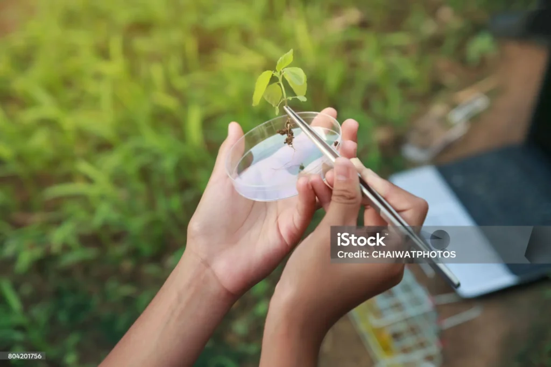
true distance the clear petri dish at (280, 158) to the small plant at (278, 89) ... 7.2 centimeters
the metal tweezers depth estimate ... 38.3 centimeters
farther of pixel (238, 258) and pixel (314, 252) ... Pixel (238, 258)
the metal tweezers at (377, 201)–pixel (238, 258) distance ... 14.0 centimeters
